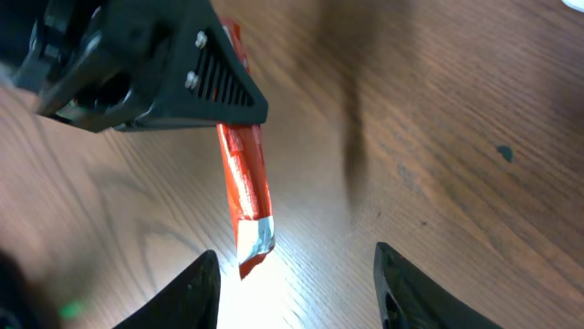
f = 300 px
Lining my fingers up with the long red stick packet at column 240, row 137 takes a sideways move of 2.8 centimeters left.
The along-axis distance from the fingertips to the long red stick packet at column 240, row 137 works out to 8.3 centimeters.
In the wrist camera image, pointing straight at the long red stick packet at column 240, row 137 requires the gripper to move up.
